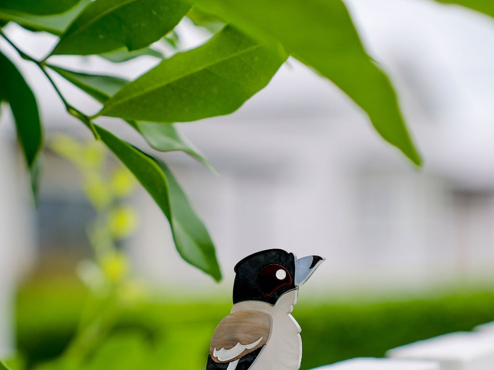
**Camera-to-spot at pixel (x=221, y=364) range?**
0.370 m.

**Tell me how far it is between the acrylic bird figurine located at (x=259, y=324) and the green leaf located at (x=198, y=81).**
0.094 m.

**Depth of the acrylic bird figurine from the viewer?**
0.374 m.

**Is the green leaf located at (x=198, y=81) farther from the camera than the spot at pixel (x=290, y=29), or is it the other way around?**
The green leaf located at (x=198, y=81).

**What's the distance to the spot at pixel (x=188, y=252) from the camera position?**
0.380 m.

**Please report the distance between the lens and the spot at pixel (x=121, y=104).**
0.347 m.

